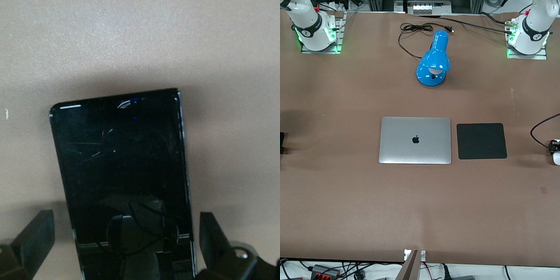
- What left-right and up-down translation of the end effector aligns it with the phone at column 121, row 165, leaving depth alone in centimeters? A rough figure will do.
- 0 centimetres left / 4 centimetres up
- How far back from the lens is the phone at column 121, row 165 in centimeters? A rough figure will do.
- ~13 centimetres
